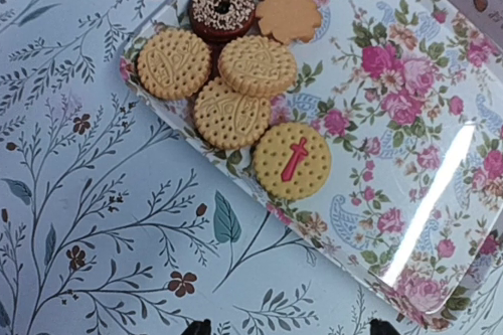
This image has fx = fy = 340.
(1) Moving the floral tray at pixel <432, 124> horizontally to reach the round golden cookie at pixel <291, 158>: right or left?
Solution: Left.
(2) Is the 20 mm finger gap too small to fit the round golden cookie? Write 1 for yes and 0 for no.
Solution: 1
